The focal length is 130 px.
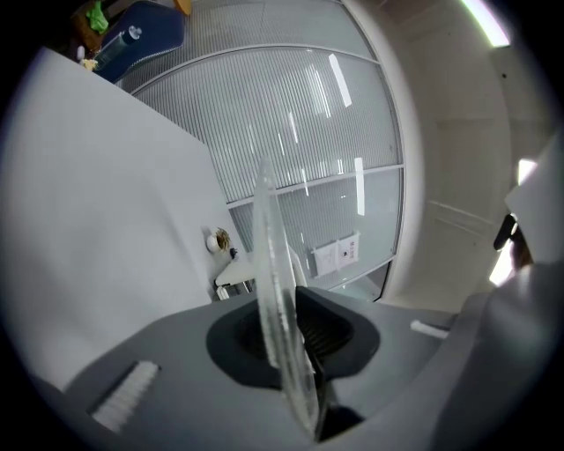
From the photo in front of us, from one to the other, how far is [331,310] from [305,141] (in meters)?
0.92

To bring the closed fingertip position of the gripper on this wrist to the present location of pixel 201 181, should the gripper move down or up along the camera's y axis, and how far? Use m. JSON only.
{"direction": "up", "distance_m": 0.226}

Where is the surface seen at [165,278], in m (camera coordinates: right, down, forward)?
(-0.224, 0.105, 0.189)

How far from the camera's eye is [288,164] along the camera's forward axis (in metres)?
0.80

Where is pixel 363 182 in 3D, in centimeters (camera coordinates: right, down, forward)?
(64.0, -33.0, 96.0)

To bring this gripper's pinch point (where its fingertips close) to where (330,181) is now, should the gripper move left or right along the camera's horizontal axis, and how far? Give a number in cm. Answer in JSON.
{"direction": "right", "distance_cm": 32.0}

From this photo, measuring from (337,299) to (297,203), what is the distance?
0.84m

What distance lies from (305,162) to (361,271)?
1.27 m

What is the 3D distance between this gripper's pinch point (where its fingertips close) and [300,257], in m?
0.97

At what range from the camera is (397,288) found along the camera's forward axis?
1.73 meters

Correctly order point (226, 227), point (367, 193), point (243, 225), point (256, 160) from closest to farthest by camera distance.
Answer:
1. point (226, 227)
2. point (256, 160)
3. point (243, 225)
4. point (367, 193)

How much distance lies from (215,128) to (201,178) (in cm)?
41.0

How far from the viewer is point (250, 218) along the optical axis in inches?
33.63

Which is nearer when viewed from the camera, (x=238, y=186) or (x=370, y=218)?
(x=238, y=186)

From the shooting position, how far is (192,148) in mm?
434

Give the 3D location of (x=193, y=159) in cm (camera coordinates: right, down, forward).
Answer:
(-35.6, -24.9, 43.1)

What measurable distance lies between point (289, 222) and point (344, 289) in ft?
3.85

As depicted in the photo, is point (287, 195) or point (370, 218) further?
point (370, 218)

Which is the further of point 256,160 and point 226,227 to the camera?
point 256,160

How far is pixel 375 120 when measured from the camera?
2.650 feet

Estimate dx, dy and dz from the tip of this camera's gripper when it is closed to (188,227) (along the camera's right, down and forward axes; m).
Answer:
(-0.275, -0.041, 0.210)

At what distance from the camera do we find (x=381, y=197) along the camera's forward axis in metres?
1.05

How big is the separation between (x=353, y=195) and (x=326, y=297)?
3.506ft

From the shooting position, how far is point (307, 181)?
0.86 metres

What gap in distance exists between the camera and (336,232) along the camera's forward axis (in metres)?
1.05

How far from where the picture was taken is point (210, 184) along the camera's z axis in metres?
0.57

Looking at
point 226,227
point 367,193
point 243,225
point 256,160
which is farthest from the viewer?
point 367,193
